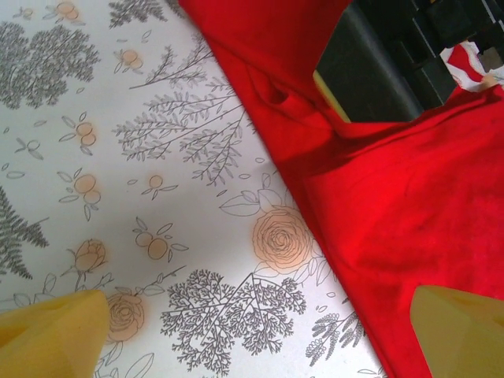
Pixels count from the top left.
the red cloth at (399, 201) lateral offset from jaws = right by 90 mm
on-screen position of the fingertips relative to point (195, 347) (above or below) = above
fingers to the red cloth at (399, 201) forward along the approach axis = 102 mm
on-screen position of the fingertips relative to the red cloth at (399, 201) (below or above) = below
